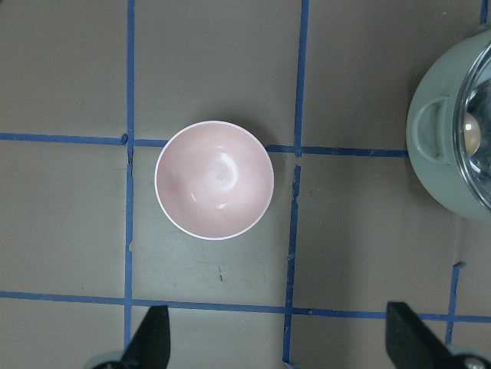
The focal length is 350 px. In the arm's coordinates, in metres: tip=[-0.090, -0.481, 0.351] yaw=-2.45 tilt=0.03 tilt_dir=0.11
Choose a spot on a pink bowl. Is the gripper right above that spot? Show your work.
Pink bowl: at (215, 180)
Where the gripper would land: (263, 211)
Gap right in the image: about -0.067 m
Gap up in the image: about 0.036 m
Image right, in the arm's axes = (cos(yaw), sin(yaw)) = (cos(-2.45), sin(-2.45)) = (-0.770, -0.638)
Image up, in the arm's axes = (-sin(yaw), cos(yaw)) = (0.638, -0.770)
Move = gap right * image right + gap up * image up = -0.067 * (-0.770, -0.638) + 0.036 * (0.638, -0.770) = (0.075, 0.015) m
Goal = tip + move = (-0.090, -0.481) + (0.075, 0.015) = (-0.015, -0.466) m
Length of the move = sqrt(0.075^2 + 0.015^2) = 0.076 m
Lined up (within 0.02 m)? 0.076 >= 0.02, so no
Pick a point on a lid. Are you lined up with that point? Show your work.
Lid: at (472, 113)
Where the gripper would land: (263, 211)
Gap right in the image: about 0.268 m
Gap up in the image: about 0.120 m
Image right, in the arm's axes = (cos(yaw), sin(yaw)) = (cos(-2.45), sin(-2.45)) = (-0.770, -0.638)
Image up, in the arm's axes = (-sin(yaw), cos(yaw)) = (0.638, -0.770)
Move = gap right * image right + gap up * image up = 0.268 * (-0.770, -0.638) + 0.120 * (0.638, -0.770) = (-0.130, -0.263) m
Goal = tip + move = (-0.090, -0.481) + (-0.130, -0.263) = (-0.220, -0.744) m
Length of the move = sqrt((-0.130)^2 + (-0.263)^2) = 0.293 m
Lined up (within 0.02 m)? 0.293 >= 0.02, so no
